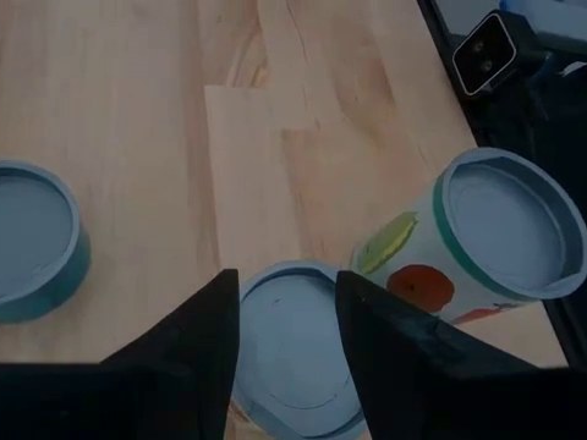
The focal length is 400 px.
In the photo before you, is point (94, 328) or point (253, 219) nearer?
point (94, 328)

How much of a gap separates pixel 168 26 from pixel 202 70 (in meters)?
0.04

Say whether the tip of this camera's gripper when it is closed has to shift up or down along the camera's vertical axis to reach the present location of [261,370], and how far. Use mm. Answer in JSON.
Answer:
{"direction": "down", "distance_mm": 33}

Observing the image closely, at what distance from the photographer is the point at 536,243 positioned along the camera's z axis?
17.3 centimetres

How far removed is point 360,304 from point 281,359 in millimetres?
66

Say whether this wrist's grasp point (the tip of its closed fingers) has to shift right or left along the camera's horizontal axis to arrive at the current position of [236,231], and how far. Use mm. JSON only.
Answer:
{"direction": "left", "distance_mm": 32}

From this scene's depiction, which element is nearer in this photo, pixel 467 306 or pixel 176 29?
pixel 467 306

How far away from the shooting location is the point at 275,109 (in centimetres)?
26.2

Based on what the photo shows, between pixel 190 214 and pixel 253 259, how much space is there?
43 mm

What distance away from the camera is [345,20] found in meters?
0.32

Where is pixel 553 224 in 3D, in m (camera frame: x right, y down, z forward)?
(0.109, 0.002, 0.177)

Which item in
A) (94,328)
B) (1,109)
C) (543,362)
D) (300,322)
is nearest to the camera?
(300,322)

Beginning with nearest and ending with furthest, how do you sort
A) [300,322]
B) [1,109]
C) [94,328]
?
[300,322], [94,328], [1,109]

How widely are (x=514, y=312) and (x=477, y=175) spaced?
0.12 metres

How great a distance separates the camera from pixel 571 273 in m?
0.16

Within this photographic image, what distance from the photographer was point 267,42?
0.29m

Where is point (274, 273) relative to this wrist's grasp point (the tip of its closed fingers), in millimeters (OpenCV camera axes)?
(-8, 0, 42)

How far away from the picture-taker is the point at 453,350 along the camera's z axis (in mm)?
66

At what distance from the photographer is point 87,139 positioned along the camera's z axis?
0.697 feet

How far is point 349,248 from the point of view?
233mm

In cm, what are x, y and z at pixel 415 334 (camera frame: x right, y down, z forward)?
(2.1, 2.0, 7.1)

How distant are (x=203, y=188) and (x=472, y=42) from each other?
0.740 ft

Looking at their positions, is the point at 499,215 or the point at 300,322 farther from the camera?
the point at 499,215

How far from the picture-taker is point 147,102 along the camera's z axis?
0.772ft

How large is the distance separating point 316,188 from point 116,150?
118 millimetres

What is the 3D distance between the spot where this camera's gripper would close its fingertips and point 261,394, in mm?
47

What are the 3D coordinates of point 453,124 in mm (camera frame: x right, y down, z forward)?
(118, -72, 306)
